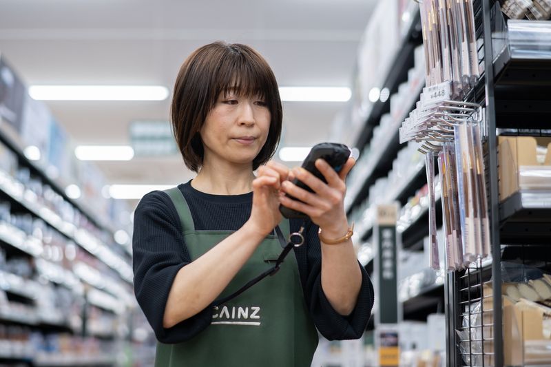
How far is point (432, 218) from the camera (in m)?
2.653
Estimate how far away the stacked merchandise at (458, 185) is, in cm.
252.1
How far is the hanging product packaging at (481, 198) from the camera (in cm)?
245.6
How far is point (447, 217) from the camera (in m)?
2.554
